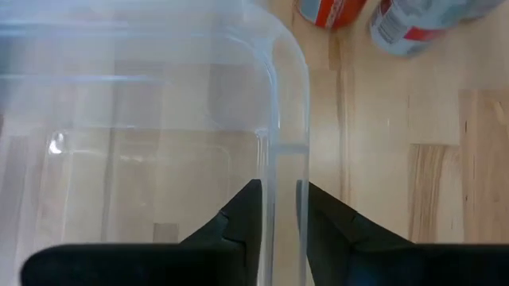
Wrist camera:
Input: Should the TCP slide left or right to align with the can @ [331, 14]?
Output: Right
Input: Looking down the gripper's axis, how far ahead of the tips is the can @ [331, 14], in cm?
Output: About 13.7 cm
